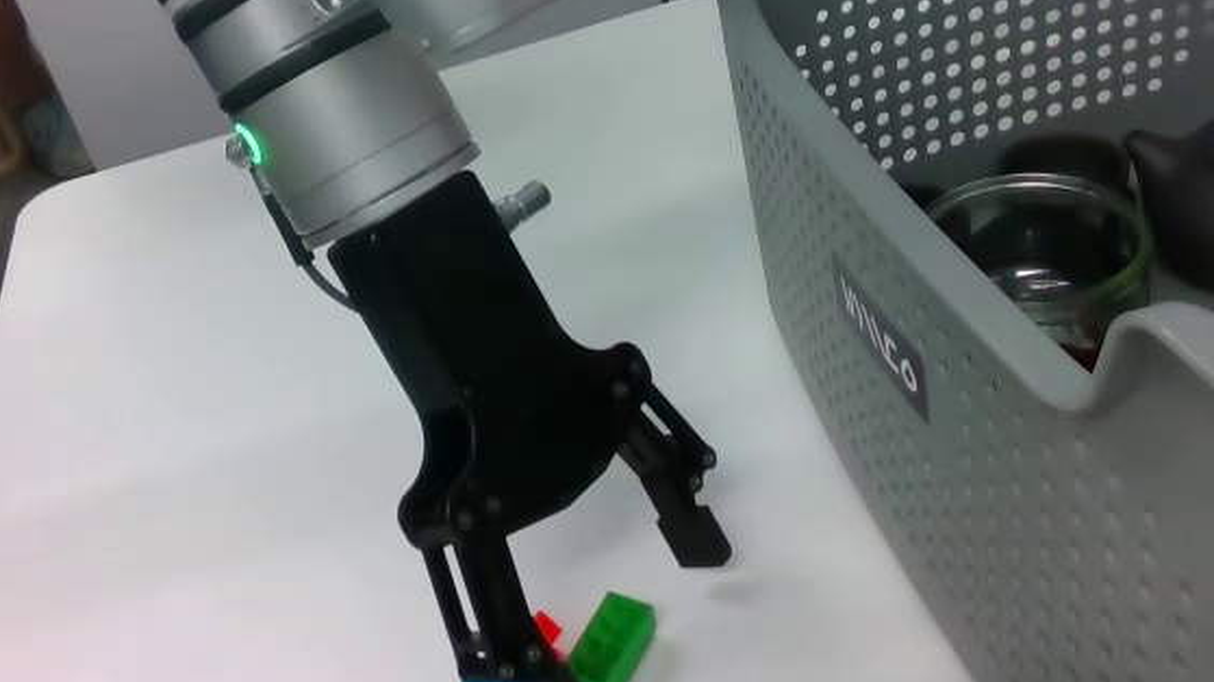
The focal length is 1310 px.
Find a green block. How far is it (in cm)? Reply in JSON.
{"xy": [617, 635], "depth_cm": 39.4}
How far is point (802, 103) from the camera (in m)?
0.346
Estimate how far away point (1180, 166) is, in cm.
47.6
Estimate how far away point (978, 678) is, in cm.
35.4
